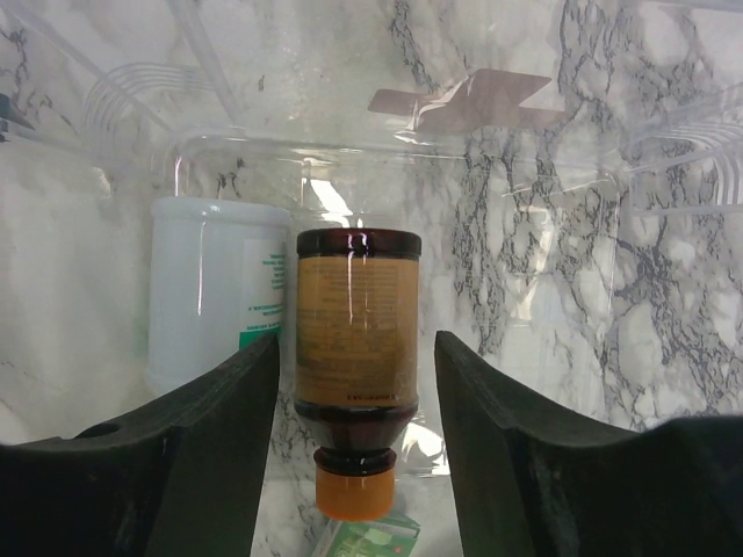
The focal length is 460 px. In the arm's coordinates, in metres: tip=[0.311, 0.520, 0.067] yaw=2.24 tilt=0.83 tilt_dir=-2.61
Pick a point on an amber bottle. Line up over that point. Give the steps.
Amber bottle: at (356, 290)
Going straight down, the gripper lands at: (356, 341)
Offset right in the picture ≈ 0.001 m
Offset up in the picture ≈ 0.016 m
Picture right, in the arm's axes = (cos(yaw), sin(yaw)) = (cos(2.24), sin(2.24)) = (-0.620, 0.784)
Picture up, in the arm's axes = (-sin(yaw), cos(yaw)) = (-0.784, -0.620)
Move = offset right * picture right + offset up * picture up = 0.001 * (-0.620, 0.784) + 0.016 * (-0.784, -0.620) = (-0.013, -0.009) m
Goal = tip + move = (0.311, 0.520) + (-0.013, -0.009) = (0.298, 0.511) m
Length of the move = sqrt((-0.013)^2 + (-0.009)^2) = 0.016 m
Already lined up (within 0.02 m)? 0.016 < 0.02, so yes
